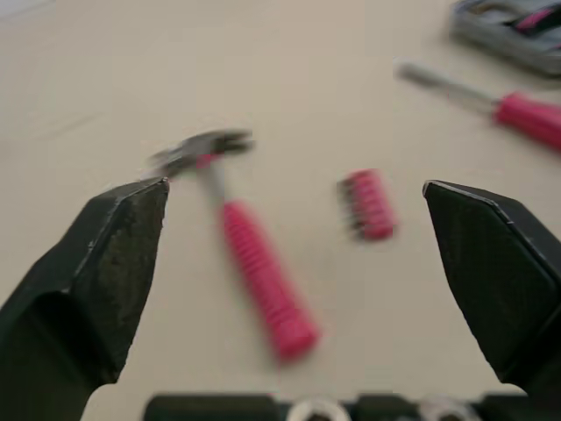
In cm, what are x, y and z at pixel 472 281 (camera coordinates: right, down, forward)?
(4.3, 1.6, 7.7)

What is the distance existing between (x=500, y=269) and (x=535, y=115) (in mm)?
198

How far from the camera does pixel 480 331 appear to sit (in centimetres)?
7.4

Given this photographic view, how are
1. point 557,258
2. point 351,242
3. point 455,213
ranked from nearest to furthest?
point 557,258
point 455,213
point 351,242

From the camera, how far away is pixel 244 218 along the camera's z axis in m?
0.19

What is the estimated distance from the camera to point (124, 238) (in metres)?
0.07

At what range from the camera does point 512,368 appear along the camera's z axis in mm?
64

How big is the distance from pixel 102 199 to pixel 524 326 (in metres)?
0.09

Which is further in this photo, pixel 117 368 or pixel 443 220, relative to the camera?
pixel 443 220

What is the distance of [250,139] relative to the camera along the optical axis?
0.780 ft

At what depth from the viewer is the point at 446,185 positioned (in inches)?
3.49

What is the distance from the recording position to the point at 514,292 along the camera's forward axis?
64 mm

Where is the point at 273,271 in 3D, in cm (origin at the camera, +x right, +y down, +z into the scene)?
(-0.4, 3.1, 17.3)

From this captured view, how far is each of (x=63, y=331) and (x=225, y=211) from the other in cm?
14.0

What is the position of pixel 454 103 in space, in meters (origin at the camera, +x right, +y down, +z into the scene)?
(0.126, -0.077, 0.247)

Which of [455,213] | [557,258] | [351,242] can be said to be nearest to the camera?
[557,258]

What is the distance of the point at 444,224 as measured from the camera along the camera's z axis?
8.9 cm

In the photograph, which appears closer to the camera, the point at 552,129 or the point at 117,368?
the point at 117,368

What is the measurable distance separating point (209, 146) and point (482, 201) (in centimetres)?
18.4

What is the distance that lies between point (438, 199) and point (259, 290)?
0.10 meters

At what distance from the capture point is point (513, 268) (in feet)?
0.21

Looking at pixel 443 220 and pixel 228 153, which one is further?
pixel 228 153

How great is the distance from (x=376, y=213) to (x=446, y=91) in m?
0.13
